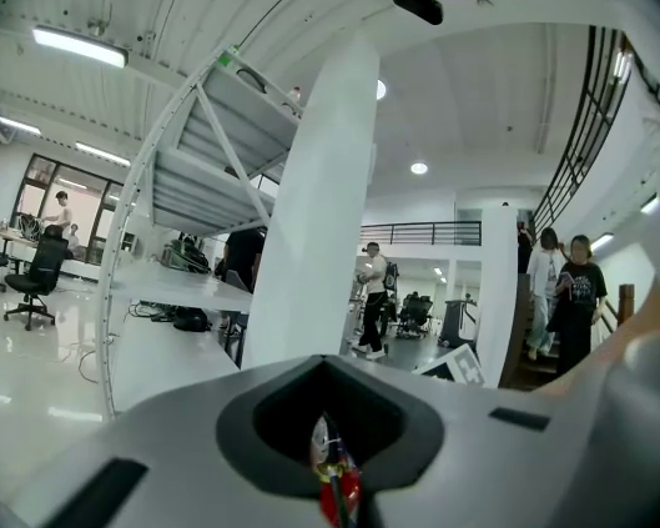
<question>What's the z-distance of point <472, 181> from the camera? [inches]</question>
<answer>181.8 in.</answer>
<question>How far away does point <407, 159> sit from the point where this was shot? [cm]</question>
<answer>499.5 cm.</answer>
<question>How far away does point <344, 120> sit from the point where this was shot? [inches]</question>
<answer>23.2 in.</answer>
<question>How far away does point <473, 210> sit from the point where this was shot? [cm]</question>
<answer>465.1 cm.</answer>
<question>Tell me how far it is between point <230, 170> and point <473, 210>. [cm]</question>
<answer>621.2 cm.</answer>
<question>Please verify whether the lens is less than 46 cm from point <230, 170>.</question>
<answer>No.</answer>
